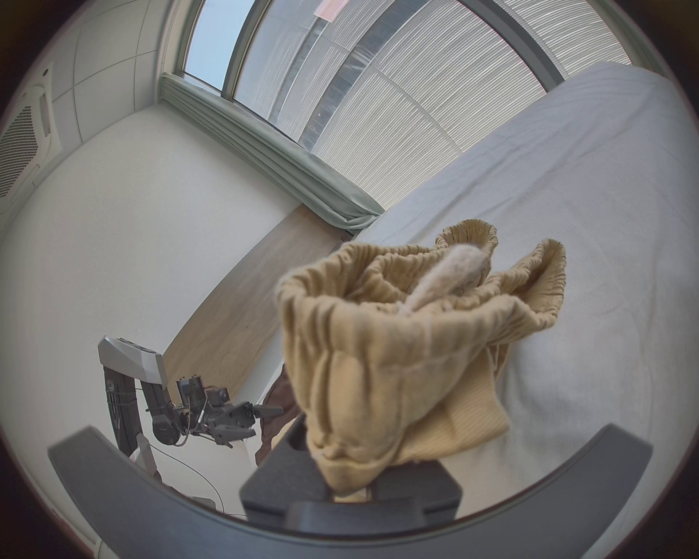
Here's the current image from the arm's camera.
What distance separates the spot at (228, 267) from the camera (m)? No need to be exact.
0.94

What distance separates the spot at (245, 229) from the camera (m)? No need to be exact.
1.07

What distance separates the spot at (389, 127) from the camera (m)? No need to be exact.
0.91

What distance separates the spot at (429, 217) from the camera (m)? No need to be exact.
0.57

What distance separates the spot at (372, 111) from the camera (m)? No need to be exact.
0.86

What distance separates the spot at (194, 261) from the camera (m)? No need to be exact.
0.85

